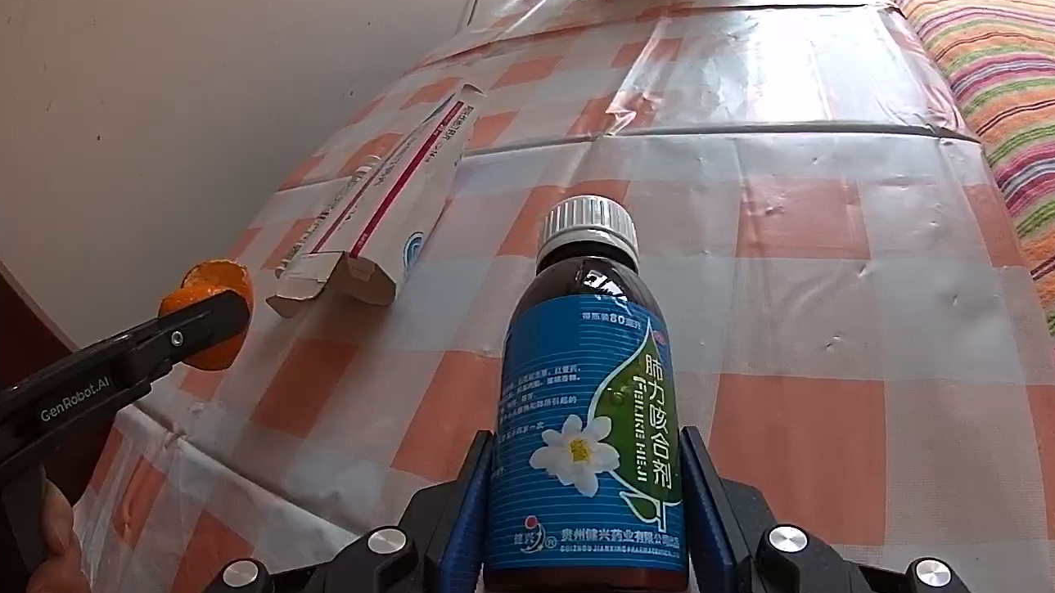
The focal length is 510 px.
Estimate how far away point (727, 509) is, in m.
0.085
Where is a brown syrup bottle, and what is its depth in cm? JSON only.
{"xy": [590, 424], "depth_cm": 9.6}
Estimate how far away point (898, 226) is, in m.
0.181
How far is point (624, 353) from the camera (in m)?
0.106
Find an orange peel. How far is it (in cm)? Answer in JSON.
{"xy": [214, 281], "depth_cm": 17.4}
